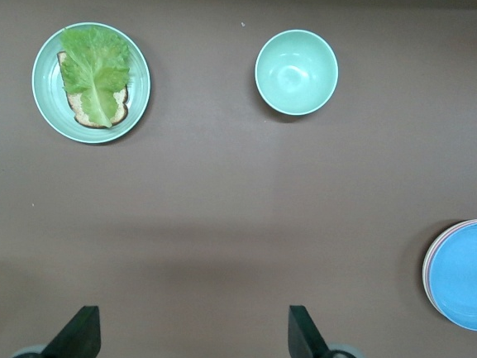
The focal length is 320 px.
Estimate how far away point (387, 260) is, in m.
0.60
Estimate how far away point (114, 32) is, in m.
0.54
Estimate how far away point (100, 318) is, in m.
0.60
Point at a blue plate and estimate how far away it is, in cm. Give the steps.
Location: (455, 274)
Endpoints: (449, 227), (449, 320)
Apparent size = 320 - 227 = 93 px
Real size ≈ 16.8 cm
Depth = focal length × real size / apparent size = 320 × 16.8 / 93 = 57.8 cm
